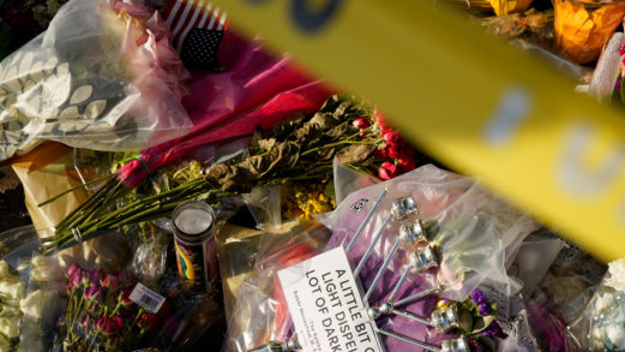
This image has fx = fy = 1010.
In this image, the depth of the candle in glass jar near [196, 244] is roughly 1.3 meters.
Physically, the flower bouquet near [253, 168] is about 0.5 meters in length.
